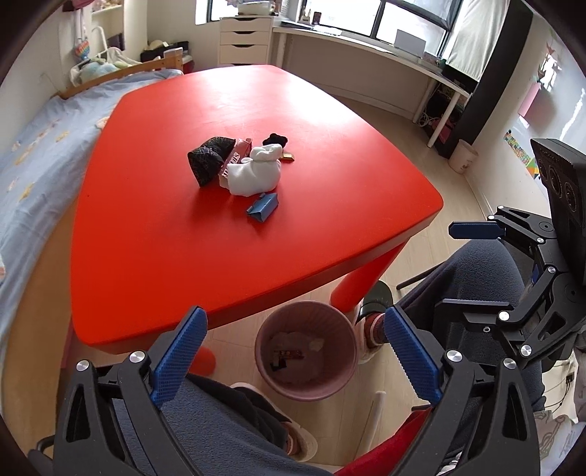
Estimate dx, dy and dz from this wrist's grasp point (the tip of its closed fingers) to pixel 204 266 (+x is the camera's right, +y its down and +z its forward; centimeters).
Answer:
(-8.0, -1.9, 5.6)

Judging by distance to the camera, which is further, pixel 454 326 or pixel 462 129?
pixel 462 129

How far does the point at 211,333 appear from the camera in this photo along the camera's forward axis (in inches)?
22.74

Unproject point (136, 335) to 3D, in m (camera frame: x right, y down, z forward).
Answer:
(-0.133, 0.073, 0.144)

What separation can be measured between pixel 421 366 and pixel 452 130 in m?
1.896

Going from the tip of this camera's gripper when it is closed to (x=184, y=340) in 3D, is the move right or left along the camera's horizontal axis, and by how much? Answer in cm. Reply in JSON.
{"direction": "left", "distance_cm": 4.8}

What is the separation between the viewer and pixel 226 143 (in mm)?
234

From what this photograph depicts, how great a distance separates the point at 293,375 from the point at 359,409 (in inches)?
9.13

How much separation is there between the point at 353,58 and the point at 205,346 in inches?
85.57

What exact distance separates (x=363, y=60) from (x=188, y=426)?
222.1 centimetres

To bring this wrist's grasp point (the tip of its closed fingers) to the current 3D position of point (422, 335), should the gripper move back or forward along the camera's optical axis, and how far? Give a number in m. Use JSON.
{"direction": "back", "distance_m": 0.050}

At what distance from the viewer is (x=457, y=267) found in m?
0.263

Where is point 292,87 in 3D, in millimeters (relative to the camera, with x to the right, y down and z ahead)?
(-8, -393, 452)

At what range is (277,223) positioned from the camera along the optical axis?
22.3 centimetres

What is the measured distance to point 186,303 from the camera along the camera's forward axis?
0.167 m

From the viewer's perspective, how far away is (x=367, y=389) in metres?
0.551

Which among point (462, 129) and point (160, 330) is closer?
point (160, 330)

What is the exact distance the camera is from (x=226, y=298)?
6.89 inches

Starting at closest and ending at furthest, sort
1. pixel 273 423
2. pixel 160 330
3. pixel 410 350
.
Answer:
pixel 410 350
pixel 160 330
pixel 273 423

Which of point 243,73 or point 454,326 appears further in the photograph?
point 243,73

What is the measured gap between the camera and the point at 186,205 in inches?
8.63

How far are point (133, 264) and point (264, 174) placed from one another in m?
0.162

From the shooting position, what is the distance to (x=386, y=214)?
25.3 centimetres

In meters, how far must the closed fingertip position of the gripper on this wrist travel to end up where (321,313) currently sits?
0.376

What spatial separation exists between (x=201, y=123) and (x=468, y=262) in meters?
0.462

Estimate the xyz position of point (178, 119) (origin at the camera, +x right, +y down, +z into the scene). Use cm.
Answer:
(-21.1, -23.1, 31.9)

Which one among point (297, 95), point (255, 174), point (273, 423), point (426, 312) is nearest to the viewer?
point (255, 174)
